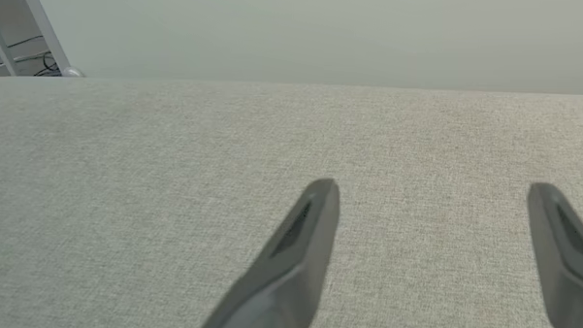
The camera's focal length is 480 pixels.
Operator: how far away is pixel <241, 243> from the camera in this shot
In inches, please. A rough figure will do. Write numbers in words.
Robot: twelve inches
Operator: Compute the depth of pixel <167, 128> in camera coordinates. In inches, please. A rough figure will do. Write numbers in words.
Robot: seventeen inches
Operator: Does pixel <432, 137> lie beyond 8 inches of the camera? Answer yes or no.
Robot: yes
